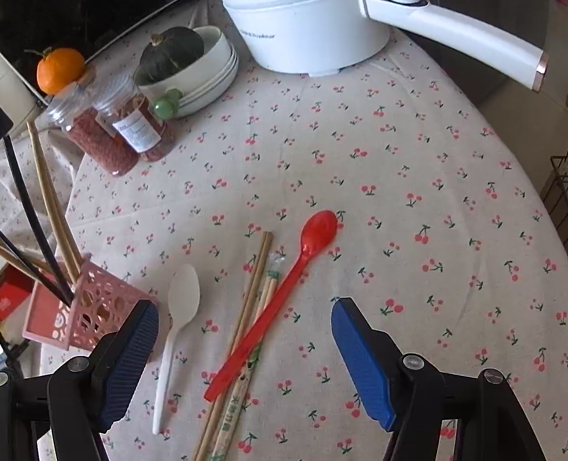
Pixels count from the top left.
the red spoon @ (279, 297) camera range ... 24 centimeters
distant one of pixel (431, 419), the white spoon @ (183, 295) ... the white spoon @ (183, 295)
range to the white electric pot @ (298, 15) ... 27 centimeters
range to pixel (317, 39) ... 30 centimeters
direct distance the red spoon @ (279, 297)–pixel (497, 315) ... 18 centimeters
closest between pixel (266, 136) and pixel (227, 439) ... pixel (227, 439)
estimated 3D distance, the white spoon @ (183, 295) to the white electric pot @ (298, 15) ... 32 centimeters
